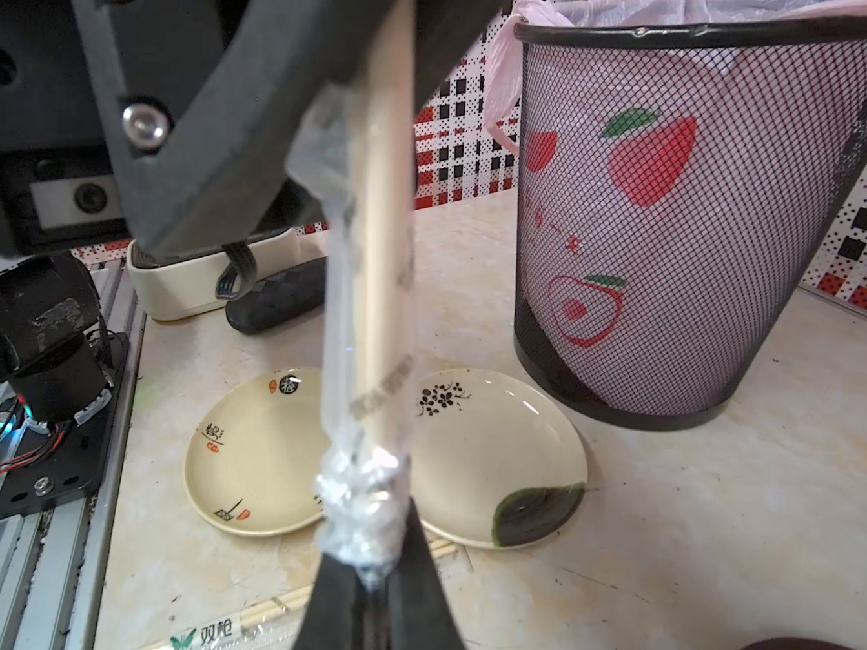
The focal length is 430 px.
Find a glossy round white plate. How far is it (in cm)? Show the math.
Pixel: (498, 482)
Edges: (492, 547), (506, 375)
Span in the image = √((506 - 492)² + (547 - 375)²) = 173 px
Actual span ≈ 14.0 cm
Depth = focal length · actual span / span in the image = 430 · 14.0 / 173 = 34.8 cm
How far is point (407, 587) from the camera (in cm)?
7.2
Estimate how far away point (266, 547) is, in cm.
29.4
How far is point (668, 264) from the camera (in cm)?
27.8
